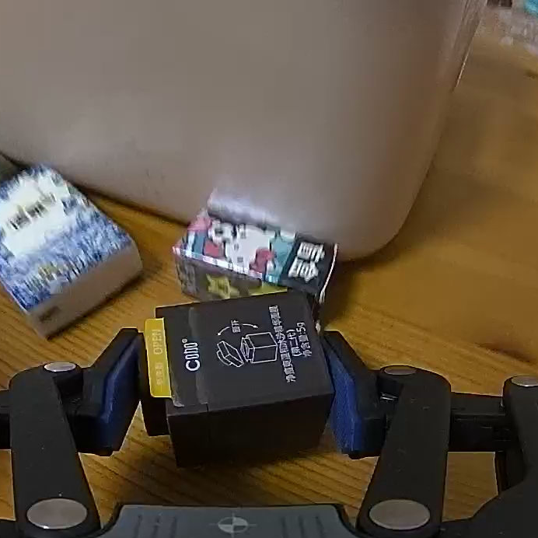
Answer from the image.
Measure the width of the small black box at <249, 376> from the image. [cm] roughly 3 cm
